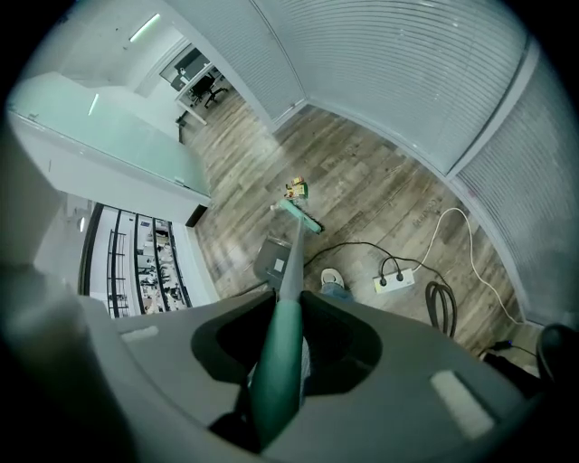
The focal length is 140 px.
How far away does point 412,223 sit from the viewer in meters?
0.569

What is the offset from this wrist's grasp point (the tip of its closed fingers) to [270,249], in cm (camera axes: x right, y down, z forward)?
(-10.5, 7.2, 68.5)

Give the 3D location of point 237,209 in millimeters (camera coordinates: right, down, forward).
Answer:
(-427, -150, 1066)

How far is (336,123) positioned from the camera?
0.858 m

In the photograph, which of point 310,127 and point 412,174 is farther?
point 310,127

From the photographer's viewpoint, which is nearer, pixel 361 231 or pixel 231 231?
pixel 361 231

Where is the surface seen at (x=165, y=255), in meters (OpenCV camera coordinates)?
(-3.088, 0.685, 2.660)

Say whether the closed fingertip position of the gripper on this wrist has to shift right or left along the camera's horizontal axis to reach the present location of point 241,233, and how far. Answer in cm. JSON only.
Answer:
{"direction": "left", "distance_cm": 36.2}

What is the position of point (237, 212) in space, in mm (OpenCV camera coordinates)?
(-423, -127, 1058)

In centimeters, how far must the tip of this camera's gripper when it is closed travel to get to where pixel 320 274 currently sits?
66.6

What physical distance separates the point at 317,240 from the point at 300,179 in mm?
413

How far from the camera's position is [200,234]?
48.36 inches

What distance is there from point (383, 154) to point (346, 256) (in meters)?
0.660

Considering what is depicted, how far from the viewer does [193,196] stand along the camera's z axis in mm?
1089

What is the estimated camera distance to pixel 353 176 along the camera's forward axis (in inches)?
29.19

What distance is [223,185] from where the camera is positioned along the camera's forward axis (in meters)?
1.218

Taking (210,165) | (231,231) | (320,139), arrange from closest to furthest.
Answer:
1. (320,139)
2. (231,231)
3. (210,165)

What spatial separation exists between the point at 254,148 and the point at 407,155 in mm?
1199

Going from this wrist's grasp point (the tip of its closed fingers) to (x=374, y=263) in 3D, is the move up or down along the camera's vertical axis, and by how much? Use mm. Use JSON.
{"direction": "down", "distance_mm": 128}

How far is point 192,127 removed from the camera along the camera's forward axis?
232.2cm

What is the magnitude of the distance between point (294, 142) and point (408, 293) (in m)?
1.223

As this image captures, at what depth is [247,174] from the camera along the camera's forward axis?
3.619 ft

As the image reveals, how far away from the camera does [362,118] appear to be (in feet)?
2.396

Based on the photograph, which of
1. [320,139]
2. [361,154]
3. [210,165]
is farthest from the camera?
[210,165]

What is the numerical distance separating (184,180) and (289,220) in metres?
1.050

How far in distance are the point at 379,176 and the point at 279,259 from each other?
748 mm

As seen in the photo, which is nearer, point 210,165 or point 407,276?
point 407,276
